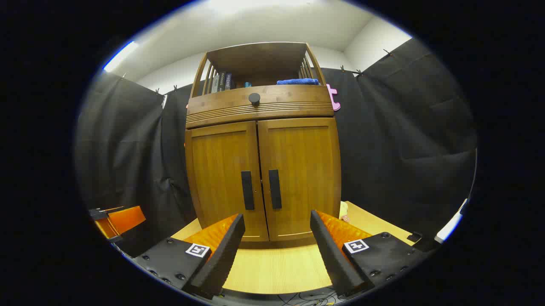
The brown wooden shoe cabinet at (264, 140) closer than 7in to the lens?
No
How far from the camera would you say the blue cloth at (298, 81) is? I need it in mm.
484
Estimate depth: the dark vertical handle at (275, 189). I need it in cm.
42.9
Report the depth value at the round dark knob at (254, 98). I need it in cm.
41.1
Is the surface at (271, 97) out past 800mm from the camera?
No
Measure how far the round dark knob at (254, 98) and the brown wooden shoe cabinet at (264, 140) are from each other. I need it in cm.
16.4
